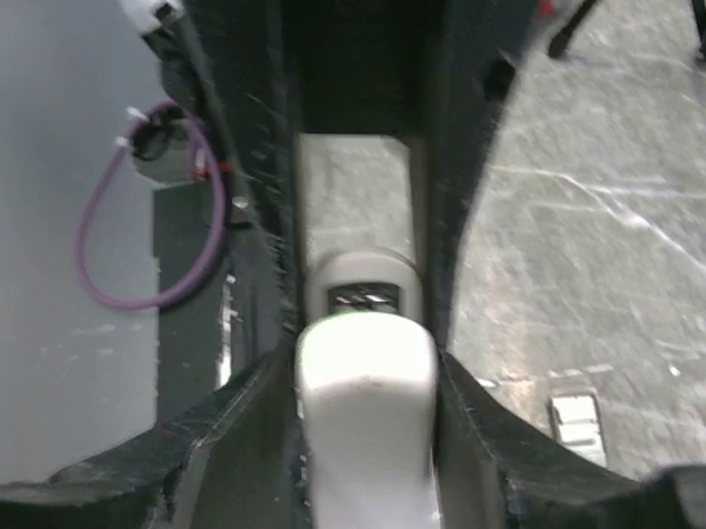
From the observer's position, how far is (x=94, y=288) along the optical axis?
1.625 ft

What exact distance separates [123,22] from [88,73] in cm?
6.8

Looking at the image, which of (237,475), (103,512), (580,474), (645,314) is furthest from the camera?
(645,314)

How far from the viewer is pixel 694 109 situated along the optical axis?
0.50 meters

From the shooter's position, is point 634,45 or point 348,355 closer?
point 348,355

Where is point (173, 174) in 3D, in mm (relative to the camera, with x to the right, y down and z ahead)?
(-155, -77, 532)

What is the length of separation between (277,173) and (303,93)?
45mm

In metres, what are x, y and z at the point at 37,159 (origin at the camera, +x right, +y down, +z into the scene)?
(-0.287, -0.096, 0.566)

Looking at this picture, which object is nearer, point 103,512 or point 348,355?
point 103,512

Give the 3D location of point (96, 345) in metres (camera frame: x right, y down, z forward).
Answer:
(-0.200, 0.063, 0.477)

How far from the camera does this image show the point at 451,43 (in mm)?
122

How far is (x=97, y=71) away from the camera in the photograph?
60.2 centimetres

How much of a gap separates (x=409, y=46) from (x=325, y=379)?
0.09 m

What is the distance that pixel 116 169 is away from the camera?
1.795 feet

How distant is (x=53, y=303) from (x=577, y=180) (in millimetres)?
438

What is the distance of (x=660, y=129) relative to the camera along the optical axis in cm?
49.9

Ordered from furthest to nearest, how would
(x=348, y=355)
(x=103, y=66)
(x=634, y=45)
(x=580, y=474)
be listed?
(x=103, y=66) → (x=634, y=45) → (x=348, y=355) → (x=580, y=474)

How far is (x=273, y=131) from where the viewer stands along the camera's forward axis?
133 millimetres

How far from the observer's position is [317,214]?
507mm

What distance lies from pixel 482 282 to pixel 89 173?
0.36 metres

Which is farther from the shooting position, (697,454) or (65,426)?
(65,426)

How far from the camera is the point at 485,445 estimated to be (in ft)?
0.28

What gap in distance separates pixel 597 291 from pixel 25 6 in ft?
2.09
